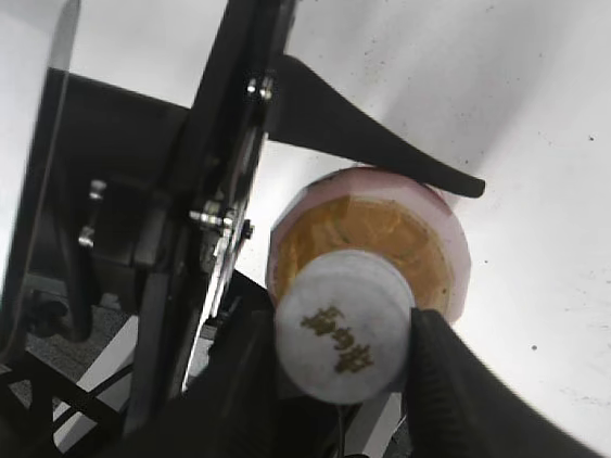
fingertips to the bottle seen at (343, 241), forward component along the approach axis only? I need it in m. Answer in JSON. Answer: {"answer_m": 0.03}
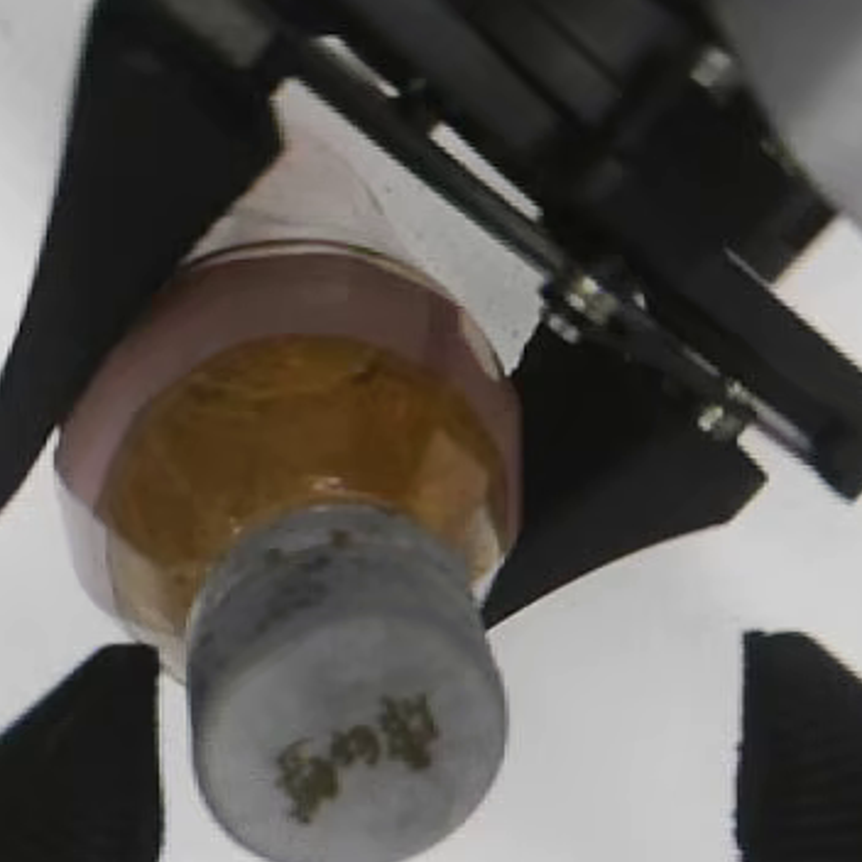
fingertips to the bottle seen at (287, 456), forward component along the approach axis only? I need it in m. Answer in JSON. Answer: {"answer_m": 0.03}
